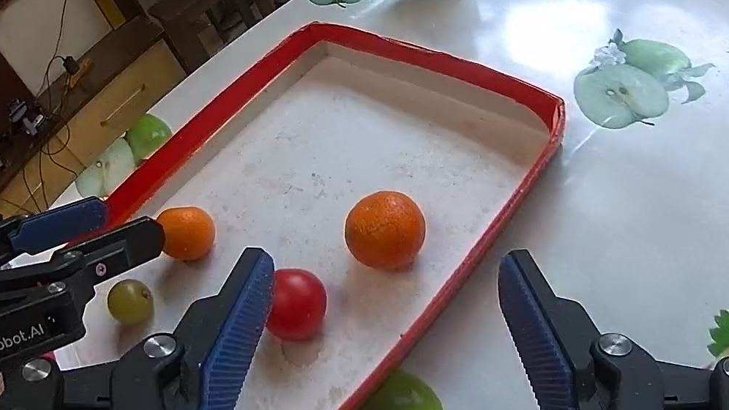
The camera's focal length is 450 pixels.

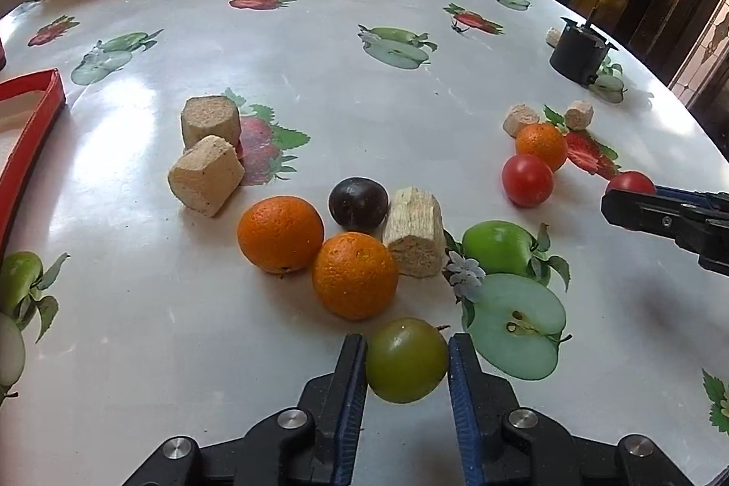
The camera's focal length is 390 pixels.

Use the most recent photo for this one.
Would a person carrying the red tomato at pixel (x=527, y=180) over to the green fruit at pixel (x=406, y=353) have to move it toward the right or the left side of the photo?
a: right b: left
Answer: b: left
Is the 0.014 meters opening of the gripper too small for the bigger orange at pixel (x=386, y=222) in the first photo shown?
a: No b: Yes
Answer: b: Yes
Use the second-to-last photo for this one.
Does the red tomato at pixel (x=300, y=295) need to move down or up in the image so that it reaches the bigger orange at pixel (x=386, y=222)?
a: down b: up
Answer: b: up
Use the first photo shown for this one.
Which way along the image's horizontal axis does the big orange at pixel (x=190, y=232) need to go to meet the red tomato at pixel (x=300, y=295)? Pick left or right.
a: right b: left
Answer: a: right
